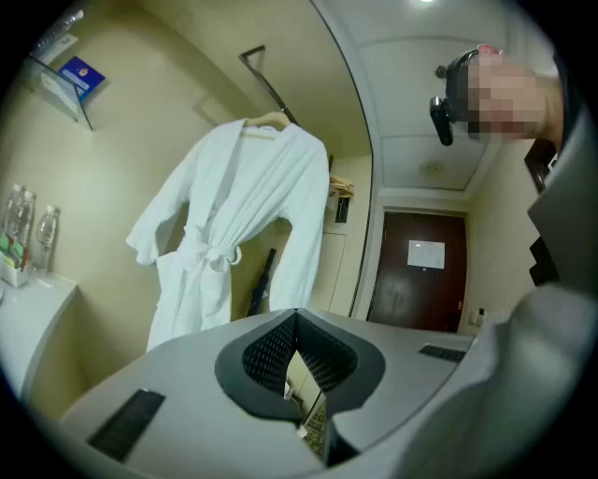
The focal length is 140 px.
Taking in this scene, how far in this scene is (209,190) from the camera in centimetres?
36.0

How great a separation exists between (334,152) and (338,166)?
111 mm

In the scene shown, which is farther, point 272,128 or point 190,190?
point 272,128

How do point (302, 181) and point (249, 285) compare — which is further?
point (249, 285)

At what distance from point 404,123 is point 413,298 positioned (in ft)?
4.40

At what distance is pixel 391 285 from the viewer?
109.7 cm

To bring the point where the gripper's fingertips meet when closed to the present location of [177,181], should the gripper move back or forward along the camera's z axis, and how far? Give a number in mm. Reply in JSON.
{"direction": "forward", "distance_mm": 193}

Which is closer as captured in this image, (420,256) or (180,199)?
(180,199)

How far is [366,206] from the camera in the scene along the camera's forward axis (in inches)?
29.76

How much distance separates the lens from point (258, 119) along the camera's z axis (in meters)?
0.44

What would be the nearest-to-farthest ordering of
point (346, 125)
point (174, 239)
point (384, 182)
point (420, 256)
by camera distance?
point (174, 239), point (346, 125), point (420, 256), point (384, 182)

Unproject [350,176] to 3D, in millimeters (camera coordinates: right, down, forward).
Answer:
(367, -422, 882)

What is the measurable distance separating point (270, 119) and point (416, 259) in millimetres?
1469

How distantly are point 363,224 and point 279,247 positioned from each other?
1.782 feet

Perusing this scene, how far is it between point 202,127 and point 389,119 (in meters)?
1.06

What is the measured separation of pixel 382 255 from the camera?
1217 mm

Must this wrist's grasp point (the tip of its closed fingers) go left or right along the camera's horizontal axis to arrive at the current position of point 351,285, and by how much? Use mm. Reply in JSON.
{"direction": "right", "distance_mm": 266}

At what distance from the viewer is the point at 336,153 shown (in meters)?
0.91

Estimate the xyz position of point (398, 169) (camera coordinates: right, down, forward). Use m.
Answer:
(0.888, -0.600, 1.008)

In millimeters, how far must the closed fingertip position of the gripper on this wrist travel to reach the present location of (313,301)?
694

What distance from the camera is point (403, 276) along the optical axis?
106.2 cm

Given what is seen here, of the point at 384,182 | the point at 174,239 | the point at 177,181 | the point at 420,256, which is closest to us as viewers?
the point at 177,181

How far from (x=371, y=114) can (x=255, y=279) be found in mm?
1265

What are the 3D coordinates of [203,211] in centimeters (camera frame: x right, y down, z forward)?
(-25.8, -7.3, 34.5)

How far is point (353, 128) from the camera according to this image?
680mm

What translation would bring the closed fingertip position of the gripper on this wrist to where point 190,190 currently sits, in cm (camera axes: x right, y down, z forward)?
(-31.0, -18.9, 22.3)

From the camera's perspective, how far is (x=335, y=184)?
65.3 cm
